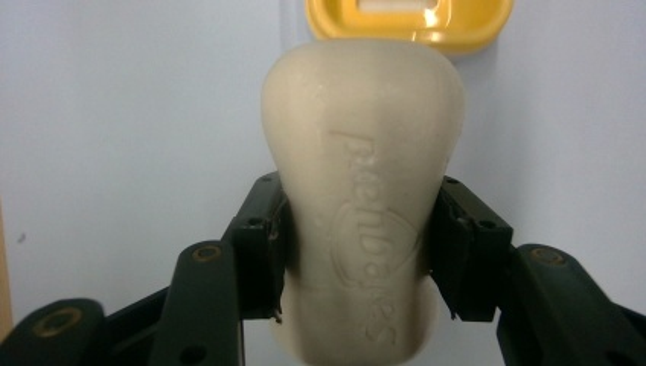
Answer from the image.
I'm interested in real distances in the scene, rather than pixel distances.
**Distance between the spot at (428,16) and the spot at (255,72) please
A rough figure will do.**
10 cm

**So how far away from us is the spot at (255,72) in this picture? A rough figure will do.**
18 cm

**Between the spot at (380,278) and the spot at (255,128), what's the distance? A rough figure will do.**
13 cm

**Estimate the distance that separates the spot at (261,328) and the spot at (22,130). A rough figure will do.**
17 cm

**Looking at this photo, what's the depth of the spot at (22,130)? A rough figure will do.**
18 cm

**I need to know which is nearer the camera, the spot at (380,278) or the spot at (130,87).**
the spot at (380,278)

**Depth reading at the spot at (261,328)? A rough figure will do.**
20 cm

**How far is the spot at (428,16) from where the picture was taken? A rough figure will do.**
17 cm

